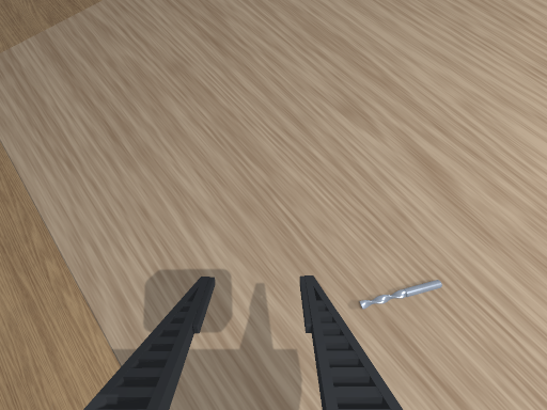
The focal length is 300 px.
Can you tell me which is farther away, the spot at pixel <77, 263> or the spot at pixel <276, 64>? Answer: The spot at pixel <276, 64>.
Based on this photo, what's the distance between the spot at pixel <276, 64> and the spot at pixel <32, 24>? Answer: Roughly 161.6 cm.
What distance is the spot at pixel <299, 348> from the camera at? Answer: Roughly 25.3 cm.
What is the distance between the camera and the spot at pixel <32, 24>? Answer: Roughly 136.8 cm.
